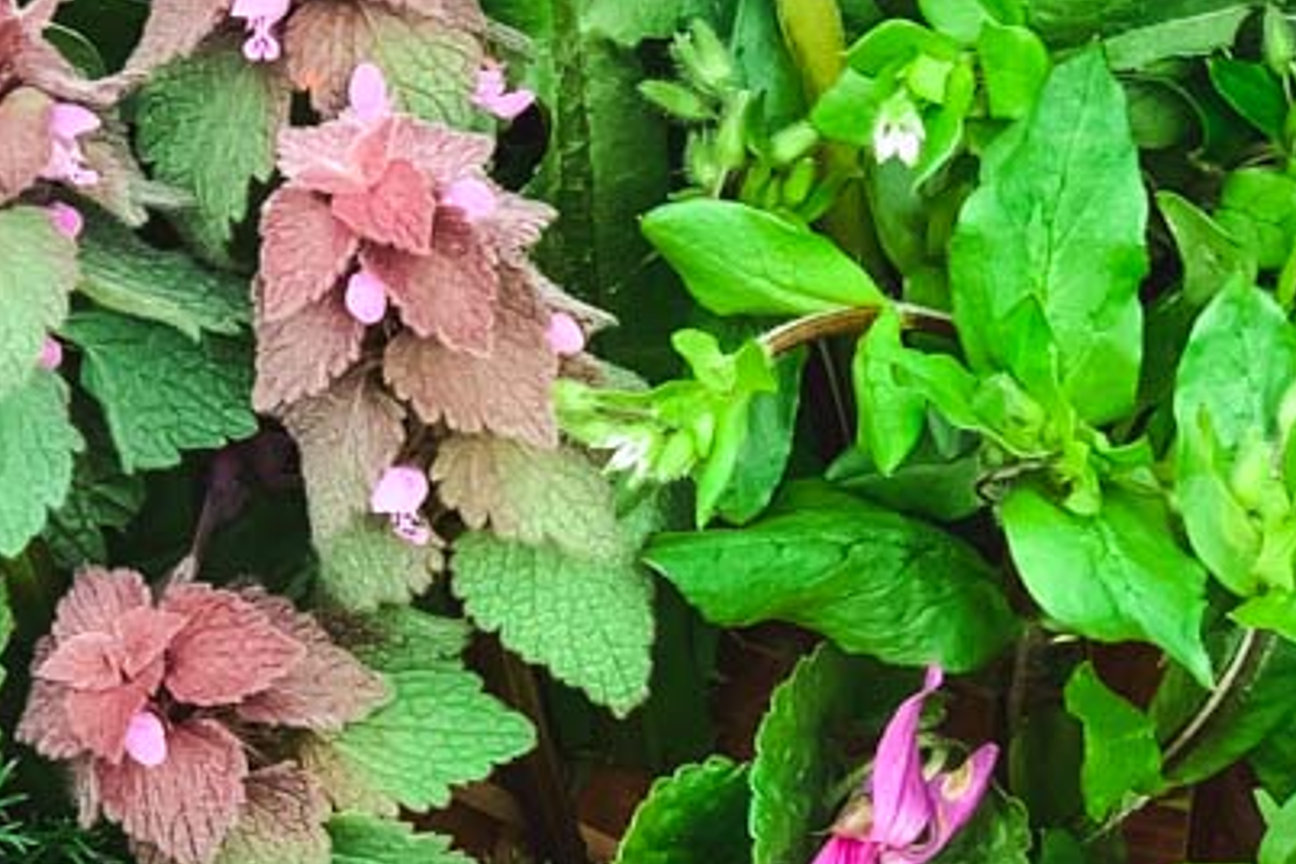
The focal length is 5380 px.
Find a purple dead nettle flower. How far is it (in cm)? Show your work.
Location: (404, 324)
Edge pixels: (378, 66), (414, 581)
Apparent size = √((414 − 378)² + (581 − 66)²) = 516 px
Real size ≈ 3.7 cm
Distance from the camera = focal length × real size ÷ apparent size = 5380 × 3.7 ÷ 516 = 38.6 cm
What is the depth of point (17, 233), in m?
0.384
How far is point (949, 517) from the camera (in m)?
0.413
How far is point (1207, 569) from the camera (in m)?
0.393
